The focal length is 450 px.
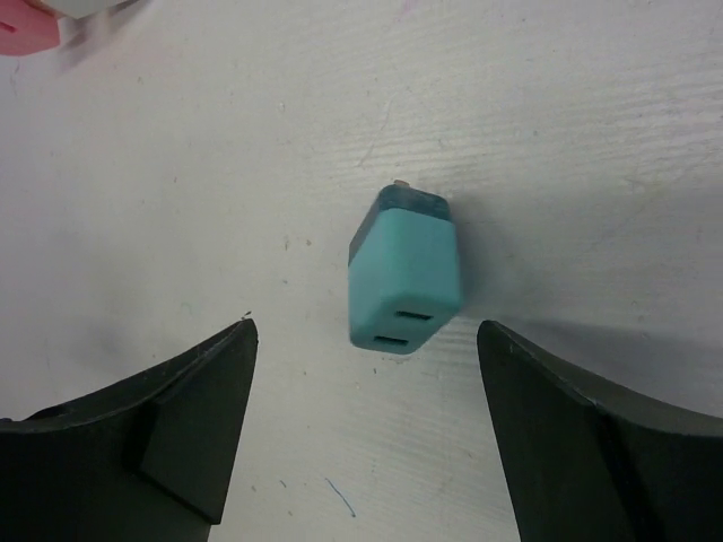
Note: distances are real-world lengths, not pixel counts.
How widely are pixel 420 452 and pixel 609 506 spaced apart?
132mm

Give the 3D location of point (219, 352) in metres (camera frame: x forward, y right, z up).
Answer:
(0.115, -0.039, -0.019)

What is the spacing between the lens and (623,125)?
5.16 inches

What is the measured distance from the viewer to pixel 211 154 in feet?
0.81

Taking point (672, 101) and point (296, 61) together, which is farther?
point (296, 61)

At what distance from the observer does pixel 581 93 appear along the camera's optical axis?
136 millimetres

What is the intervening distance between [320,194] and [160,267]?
0.15 metres

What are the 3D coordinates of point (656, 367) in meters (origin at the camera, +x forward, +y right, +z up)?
(0.135, 0.088, -0.028)

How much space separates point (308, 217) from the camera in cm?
21.0

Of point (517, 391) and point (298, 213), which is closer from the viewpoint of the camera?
point (517, 391)

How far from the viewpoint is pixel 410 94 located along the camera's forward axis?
170 millimetres

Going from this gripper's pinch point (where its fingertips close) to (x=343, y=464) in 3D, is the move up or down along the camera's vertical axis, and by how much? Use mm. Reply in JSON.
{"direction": "down", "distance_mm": 76}

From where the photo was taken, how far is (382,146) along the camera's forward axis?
0.18 meters

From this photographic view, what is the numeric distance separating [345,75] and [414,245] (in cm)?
9.5

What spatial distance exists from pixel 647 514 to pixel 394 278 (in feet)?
0.27

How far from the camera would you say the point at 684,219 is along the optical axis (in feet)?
0.41

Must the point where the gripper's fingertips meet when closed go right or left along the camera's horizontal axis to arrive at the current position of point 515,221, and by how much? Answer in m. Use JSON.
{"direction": "right", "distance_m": 0.052}

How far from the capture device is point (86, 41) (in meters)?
0.31

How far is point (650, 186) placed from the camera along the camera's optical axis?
0.424 ft

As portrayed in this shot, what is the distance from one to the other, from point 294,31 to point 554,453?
0.20m

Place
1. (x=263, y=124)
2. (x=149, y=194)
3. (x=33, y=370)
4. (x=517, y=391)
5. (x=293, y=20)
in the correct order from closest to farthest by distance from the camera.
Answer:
1. (x=517, y=391)
2. (x=293, y=20)
3. (x=263, y=124)
4. (x=149, y=194)
5. (x=33, y=370)

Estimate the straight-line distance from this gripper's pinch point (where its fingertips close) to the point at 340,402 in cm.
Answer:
8.1

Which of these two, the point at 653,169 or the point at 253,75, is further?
the point at 253,75

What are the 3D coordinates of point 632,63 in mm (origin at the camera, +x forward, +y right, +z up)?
(127, 76, 62)

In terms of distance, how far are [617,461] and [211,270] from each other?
0.783 feet

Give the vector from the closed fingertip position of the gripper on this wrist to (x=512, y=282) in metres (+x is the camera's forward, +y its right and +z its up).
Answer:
(0.009, 0.052, 0.016)

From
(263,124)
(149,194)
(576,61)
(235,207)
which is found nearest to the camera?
(576,61)
